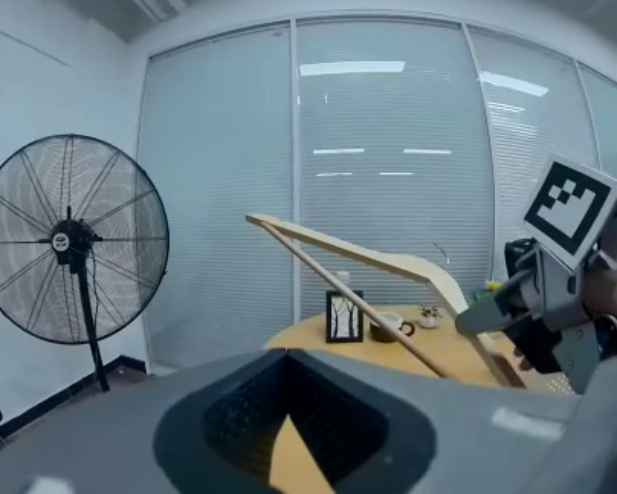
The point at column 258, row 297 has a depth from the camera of 121 cm.
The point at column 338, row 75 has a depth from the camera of 106 cm.
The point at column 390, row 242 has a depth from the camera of 114 cm.
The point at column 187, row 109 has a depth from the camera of 114 cm.
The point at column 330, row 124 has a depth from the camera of 110 cm.
